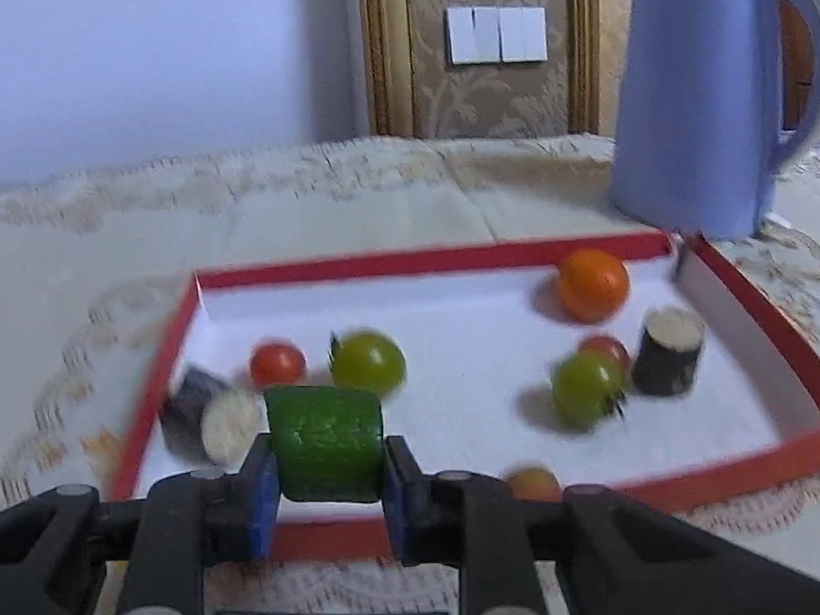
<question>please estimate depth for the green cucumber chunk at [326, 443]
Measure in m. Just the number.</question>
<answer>0.130</answer>
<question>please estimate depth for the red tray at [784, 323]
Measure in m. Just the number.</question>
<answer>0.258</answer>
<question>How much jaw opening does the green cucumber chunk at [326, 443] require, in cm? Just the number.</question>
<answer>2.5</answer>
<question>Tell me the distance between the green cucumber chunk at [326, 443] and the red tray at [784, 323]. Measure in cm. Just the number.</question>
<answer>27.1</answer>
